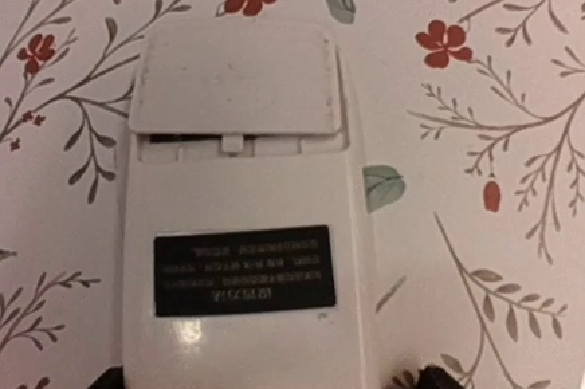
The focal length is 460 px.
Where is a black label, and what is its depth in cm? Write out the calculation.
Pixel: (258, 271)
Edge pixels: (154, 278), (331, 266)
Size in the image = sqrt((331 - 154)^2 + (278 - 266)^2) = 177 px
True size: about 3.7 cm
Depth = focal length * true size / size in the image = 460 * 3.7 / 177 = 9.6 cm
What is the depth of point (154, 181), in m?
0.099
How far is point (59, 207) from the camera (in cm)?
11.6
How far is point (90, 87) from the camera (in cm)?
13.0
